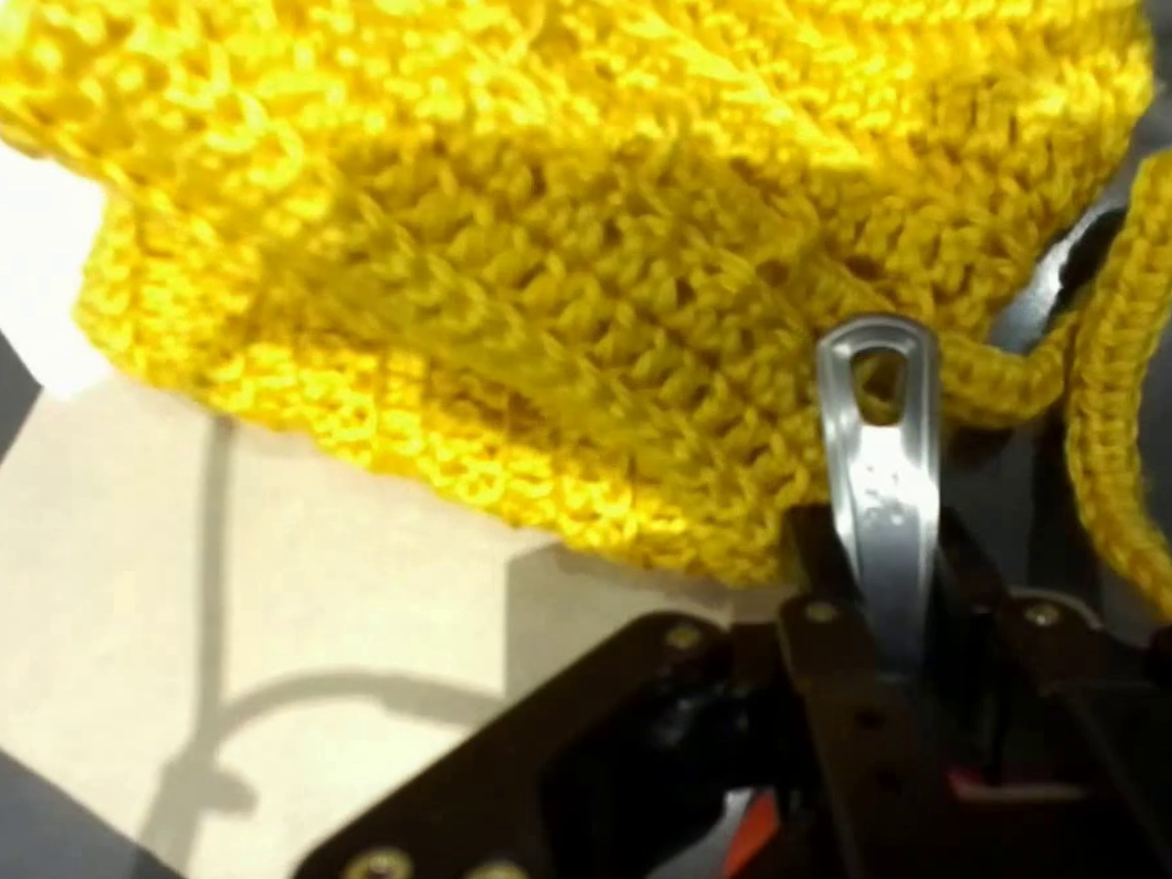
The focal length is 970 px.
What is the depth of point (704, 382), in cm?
16.8
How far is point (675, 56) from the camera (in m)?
0.163
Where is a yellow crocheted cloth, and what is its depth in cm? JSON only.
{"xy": [502, 229], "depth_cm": 15.3}
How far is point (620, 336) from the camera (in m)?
0.161
